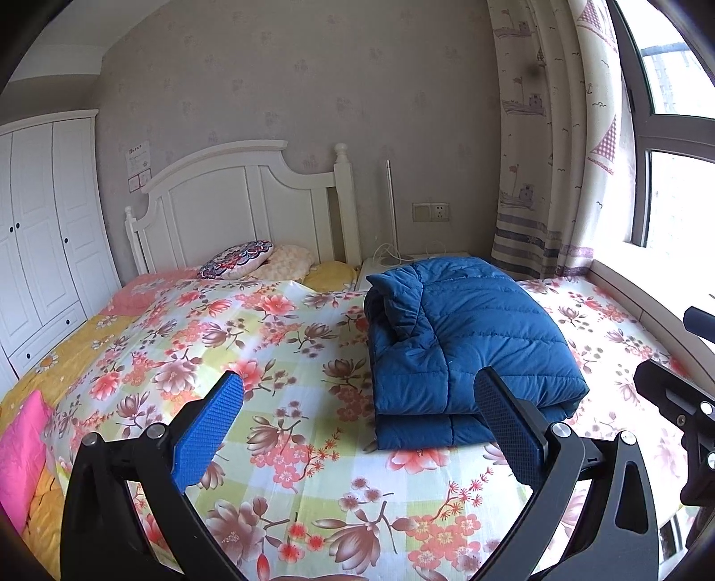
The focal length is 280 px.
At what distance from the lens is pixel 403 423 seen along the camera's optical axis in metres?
0.276

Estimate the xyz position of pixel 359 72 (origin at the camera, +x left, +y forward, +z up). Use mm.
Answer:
(-3, 948, 1021)

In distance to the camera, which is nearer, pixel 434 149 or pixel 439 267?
pixel 439 267

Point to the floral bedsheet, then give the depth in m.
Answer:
[277,353], 0.460 m

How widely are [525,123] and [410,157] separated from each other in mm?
537

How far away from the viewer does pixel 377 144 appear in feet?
3.587

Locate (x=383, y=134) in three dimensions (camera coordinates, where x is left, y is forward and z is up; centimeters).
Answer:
(-11.1, 107.2, 72.4)

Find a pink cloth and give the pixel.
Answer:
[23,447]

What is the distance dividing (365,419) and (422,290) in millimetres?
224

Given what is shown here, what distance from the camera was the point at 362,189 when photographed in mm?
1187

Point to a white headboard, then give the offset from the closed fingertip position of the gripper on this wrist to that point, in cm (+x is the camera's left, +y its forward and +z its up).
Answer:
(241, 210), offset (57.2, 110.4, 46.5)

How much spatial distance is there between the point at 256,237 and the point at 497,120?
130.2 cm

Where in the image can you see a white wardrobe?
(40, 233)

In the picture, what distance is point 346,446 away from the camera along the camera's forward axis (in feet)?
0.948

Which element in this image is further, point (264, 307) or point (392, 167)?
point (392, 167)

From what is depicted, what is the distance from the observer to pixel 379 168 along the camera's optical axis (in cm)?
114.1

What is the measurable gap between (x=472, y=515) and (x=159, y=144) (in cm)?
191.7

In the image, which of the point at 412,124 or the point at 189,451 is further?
the point at 412,124

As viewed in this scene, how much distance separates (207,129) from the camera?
3.559 feet

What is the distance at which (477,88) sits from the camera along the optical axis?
3.016 feet

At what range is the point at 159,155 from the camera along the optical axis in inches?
44.95
